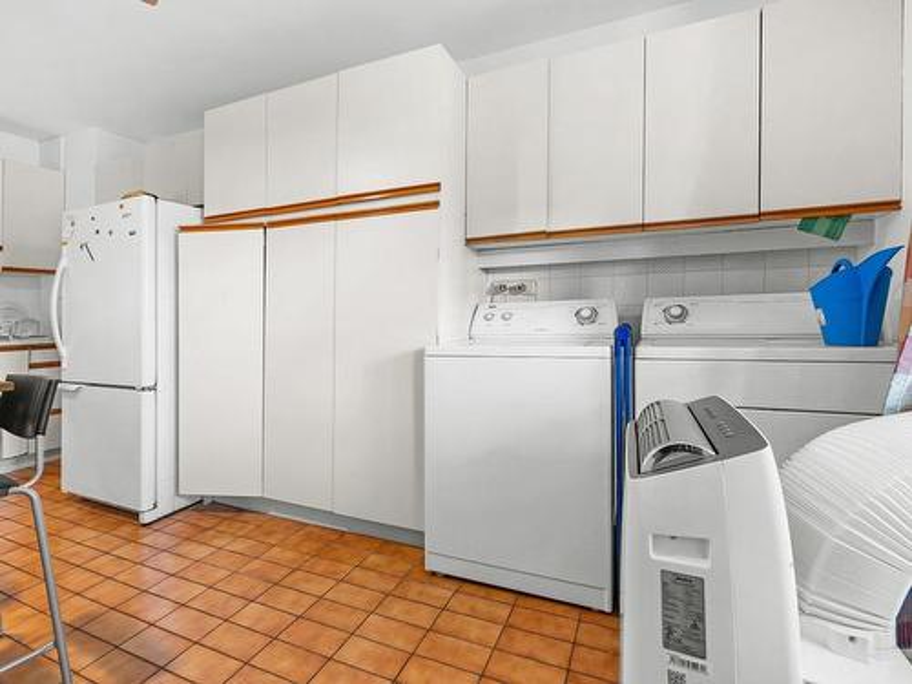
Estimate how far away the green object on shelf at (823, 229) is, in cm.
187.1
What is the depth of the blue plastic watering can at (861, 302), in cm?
153.9
